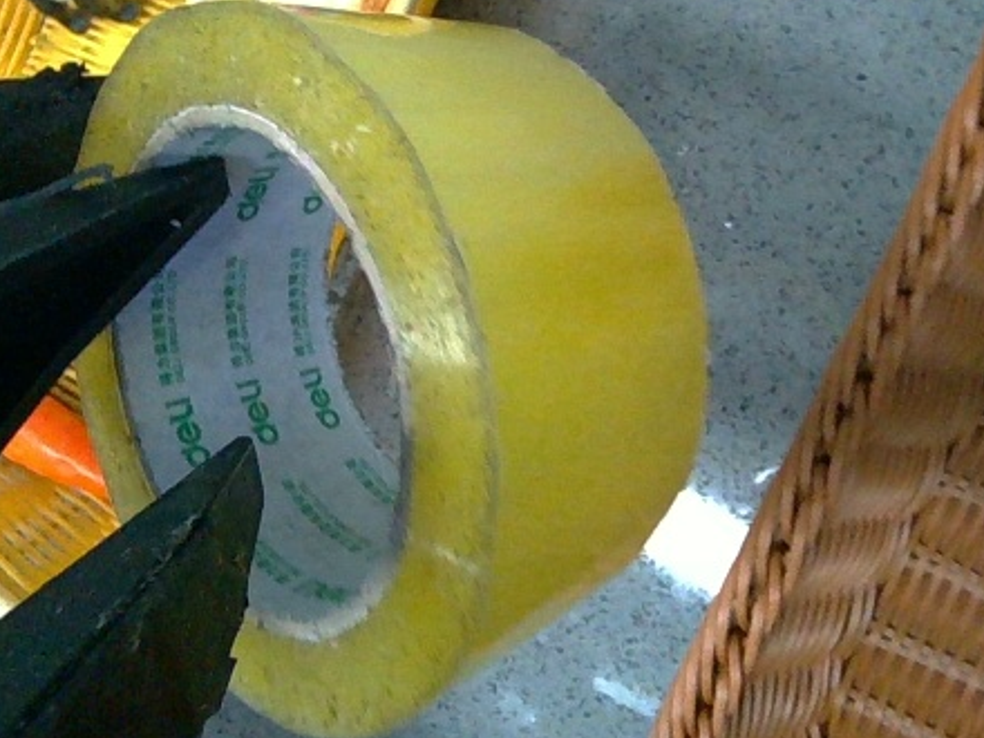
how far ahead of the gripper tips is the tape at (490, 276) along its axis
I'd say 0.6 inches.
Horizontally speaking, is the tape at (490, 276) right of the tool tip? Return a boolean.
False
